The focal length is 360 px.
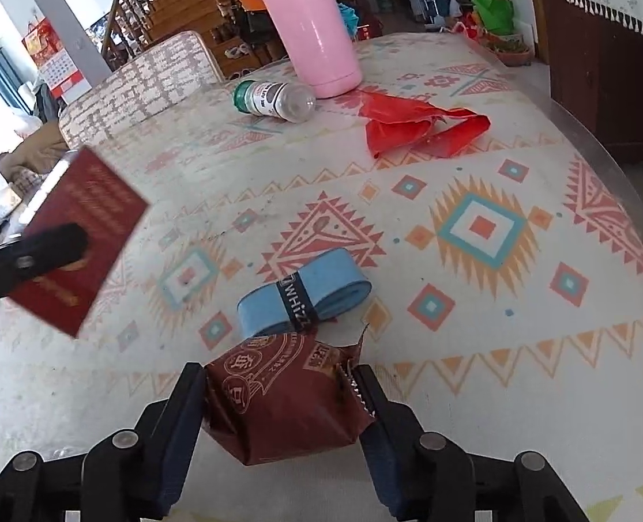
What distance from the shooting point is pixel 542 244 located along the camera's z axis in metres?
0.158

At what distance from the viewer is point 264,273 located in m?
0.204

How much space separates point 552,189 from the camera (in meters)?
0.179

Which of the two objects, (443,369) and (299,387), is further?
(443,369)

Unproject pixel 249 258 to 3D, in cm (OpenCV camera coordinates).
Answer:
(-4.5, -0.2, 21.7)

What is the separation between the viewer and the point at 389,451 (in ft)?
0.242

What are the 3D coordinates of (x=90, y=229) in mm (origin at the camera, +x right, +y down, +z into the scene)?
(-115, -18, 150)

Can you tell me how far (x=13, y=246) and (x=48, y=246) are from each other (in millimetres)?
17

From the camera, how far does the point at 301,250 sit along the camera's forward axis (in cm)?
20.7

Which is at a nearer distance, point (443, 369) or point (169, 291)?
point (443, 369)

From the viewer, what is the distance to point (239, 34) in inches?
85.45

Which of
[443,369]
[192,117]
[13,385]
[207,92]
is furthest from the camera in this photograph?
[207,92]

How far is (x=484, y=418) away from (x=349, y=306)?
8.1 cm

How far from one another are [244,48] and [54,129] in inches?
91.70

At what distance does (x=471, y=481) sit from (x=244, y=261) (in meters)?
0.182

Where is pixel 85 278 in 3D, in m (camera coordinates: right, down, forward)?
(-0.117, 0.008, 0.149)

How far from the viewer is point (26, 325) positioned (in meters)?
0.264

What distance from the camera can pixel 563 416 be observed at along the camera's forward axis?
10.4 cm

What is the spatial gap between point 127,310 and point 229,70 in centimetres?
298.3

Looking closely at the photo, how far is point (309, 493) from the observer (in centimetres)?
11.6

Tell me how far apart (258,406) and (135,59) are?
0.768 metres

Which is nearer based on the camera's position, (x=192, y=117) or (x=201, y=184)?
(x=201, y=184)

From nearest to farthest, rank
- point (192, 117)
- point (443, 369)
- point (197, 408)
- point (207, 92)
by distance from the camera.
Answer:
point (197, 408)
point (443, 369)
point (192, 117)
point (207, 92)
